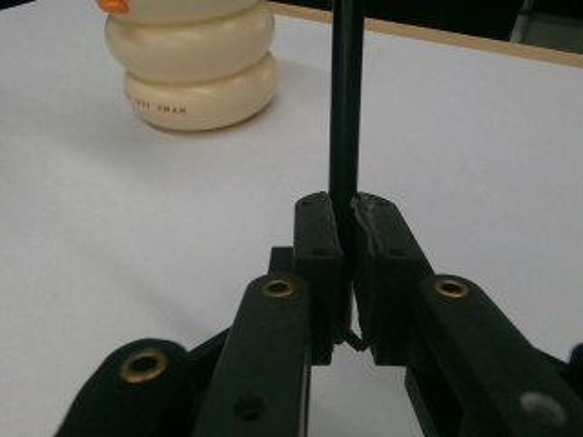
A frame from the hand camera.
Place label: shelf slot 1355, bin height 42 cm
For the point at 95,144 and the point at 536,20, whose distance to the camera is larger? Answer in a sentence. Of the point at 95,144 and the point at 536,20, the more remote from the camera is the point at 536,20.
From this vantage point, how far off is the point at 494,59? Answer in a sentence. The z-distance from the camera to the point at 494,59 is 12.7 inches.
Which object, the spot @ 345,90 or the spot @ 190,62, has more distance to the camera? Answer in a sentence. Of the spot @ 345,90 and the spot @ 190,62, the more distant from the viewpoint is the spot @ 190,62.
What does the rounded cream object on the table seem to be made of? It seems to be made of smooth, glossy plastic or ceramic.
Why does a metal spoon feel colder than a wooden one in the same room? Metal conducts heat away from your hand faster than wood does, so it feels colder even at the same temperature.
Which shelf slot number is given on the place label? The label gives shelf slot 1355.
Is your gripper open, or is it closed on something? Closed on a thin dark rod.
Say the depth of the point at 168,319. Use a full sentence. The distance between the camera and the point at 168,319 comes out to 6.2 inches.
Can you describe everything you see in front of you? My dark gripper is in the foreground, holding a thin, dark upright rod over a white surface. Behind it to the left stands a cream object with stacked, rounded rings, a bit of orange and small lettering near its base. The far edge of the table has a tan border, with a dark background beyond it.
